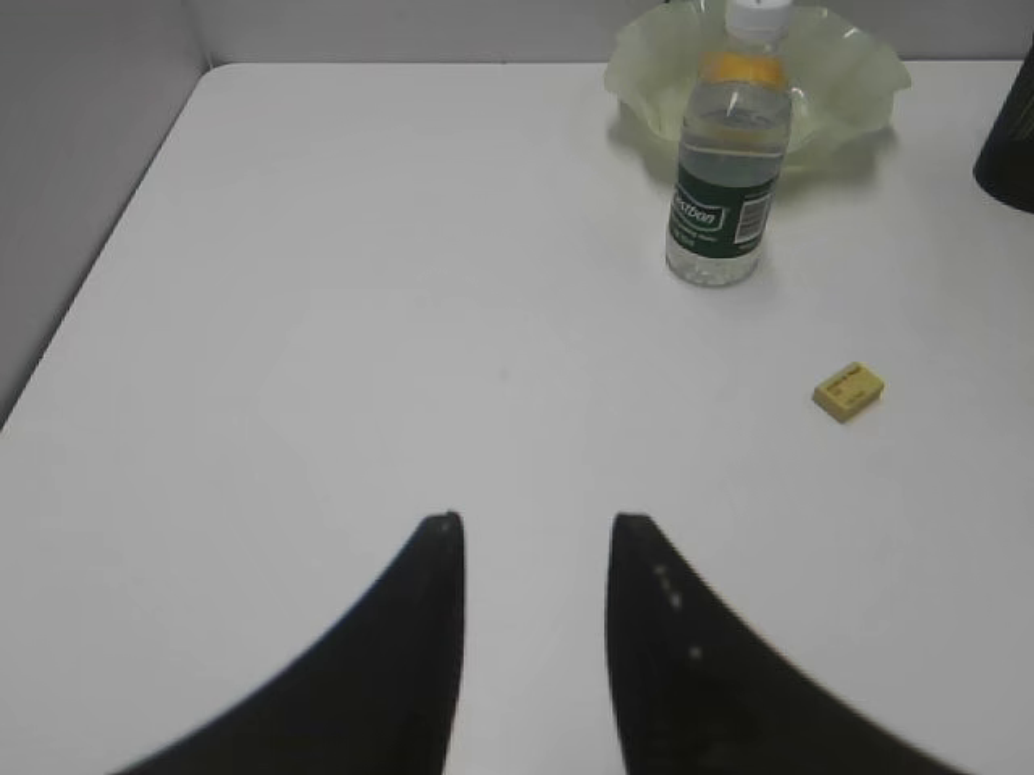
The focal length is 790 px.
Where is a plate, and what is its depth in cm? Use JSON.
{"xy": [849, 79], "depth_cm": 60.7}
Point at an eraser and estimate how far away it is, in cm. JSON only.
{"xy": [849, 393], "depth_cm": 42.9}
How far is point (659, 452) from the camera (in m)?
0.417
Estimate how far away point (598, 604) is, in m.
0.362
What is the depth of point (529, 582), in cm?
37.0
